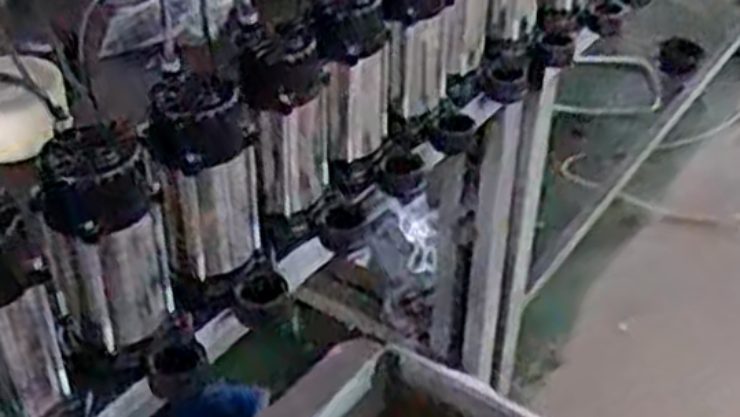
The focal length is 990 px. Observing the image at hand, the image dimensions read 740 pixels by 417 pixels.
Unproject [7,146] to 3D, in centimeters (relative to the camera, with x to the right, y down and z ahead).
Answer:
(-44.7, -7.7, 121.8)

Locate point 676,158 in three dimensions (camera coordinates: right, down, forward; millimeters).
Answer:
(784, -128, 2558)

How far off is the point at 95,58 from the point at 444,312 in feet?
2.506

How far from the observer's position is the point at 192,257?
95.1 cm

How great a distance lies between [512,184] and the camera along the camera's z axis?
1.612 meters

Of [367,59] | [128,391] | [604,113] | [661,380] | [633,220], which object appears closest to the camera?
[128,391]

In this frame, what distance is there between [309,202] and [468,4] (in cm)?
36.5

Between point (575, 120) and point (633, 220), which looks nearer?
point (633, 220)

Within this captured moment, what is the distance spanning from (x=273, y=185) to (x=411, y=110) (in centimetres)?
27.4

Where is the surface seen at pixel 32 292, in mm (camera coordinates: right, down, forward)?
(-267, 67, 781)

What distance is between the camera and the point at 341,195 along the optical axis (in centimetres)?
112.5

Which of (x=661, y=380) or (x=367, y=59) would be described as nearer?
(x=367, y=59)

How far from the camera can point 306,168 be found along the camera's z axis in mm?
1059

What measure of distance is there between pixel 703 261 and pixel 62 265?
1.757 metres

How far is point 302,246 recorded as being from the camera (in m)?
1.099

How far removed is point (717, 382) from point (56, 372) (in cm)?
162.3

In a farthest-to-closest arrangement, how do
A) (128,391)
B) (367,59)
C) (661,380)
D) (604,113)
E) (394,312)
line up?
(604,113) → (661,380) → (394,312) → (367,59) → (128,391)

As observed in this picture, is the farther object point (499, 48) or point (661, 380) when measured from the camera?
point (661, 380)

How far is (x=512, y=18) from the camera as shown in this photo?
1.404 m

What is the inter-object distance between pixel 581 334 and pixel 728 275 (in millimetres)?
402

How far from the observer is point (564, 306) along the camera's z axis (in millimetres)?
2166

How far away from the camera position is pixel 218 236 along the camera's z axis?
3.175ft

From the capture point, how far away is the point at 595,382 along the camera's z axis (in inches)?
80.43
